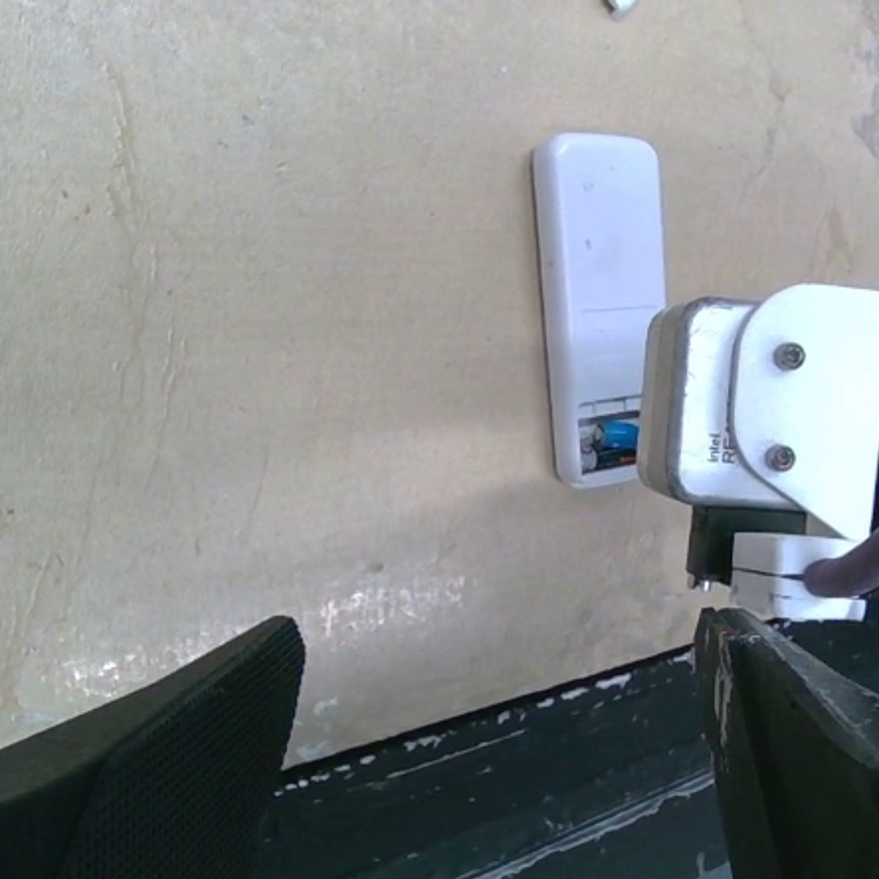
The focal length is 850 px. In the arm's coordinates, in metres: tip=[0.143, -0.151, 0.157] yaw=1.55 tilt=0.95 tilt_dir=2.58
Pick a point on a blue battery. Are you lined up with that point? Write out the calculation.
Blue battery: pixel (614, 434)
Spot straight below the gripper: (247, 528)
Offset right in the picture: about 0.139 m
Offset up in the picture: about 0.031 m
Picture right, in the arm's axes = (cos(yaw), sin(yaw)) = (cos(1.55), sin(1.55)) = (0.021, 1.000)
Picture up, in the arm's axes = (-sin(yaw), cos(yaw)) = (-1.000, 0.021)
Move = offset right * picture right + offset up * picture up = 0.139 * (0.021, 1.000) + 0.031 * (-1.000, 0.021) = (-0.028, 0.140) m
Goal = tip + move = (0.143, -0.151) + (-0.028, 0.140) = (0.115, -0.011) m
Length of the move = sqrt((-0.028)^2 + 0.140^2) = 0.143 m
Lined up (within 0.02 m)? 0.143 >= 0.02, so no
